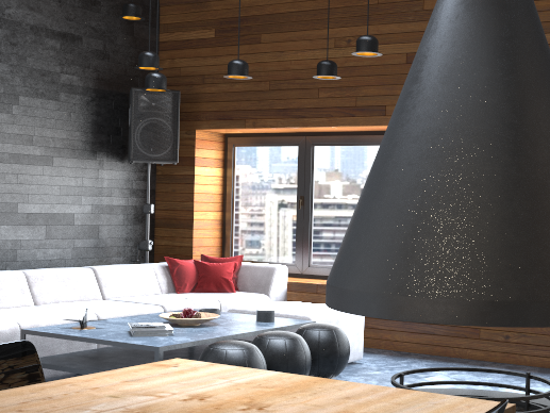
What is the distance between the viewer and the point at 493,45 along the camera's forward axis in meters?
3.43

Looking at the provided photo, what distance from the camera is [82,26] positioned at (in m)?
8.90

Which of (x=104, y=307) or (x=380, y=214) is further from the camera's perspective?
(x=104, y=307)

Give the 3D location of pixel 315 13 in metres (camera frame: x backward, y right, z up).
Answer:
(-8.64, 0.37, 1.76)

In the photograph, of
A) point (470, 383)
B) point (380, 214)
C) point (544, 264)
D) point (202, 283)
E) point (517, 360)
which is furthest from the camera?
point (202, 283)

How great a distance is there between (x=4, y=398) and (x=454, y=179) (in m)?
1.65

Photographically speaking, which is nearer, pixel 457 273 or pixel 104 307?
pixel 457 273

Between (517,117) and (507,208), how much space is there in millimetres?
353

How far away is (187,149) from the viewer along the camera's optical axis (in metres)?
9.49

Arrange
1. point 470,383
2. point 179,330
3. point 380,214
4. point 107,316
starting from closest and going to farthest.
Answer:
1. point 380,214
2. point 470,383
3. point 179,330
4. point 107,316

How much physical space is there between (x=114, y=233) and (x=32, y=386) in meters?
6.70

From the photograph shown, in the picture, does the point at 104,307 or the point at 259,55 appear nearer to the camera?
the point at 104,307

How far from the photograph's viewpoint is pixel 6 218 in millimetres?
8258

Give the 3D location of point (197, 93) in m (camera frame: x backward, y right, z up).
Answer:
(-9.44, -0.75, 1.11)

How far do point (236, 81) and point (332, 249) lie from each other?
1.85 metres

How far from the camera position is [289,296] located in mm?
8764

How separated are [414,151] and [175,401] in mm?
1414

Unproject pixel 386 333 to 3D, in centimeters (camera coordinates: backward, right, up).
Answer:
(-816, 97, -111)

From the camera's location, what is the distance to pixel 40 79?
8.52m

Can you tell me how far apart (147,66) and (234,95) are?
2119 mm

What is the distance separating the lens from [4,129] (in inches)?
324

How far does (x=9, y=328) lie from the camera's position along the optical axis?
6211mm

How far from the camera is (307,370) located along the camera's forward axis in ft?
18.8
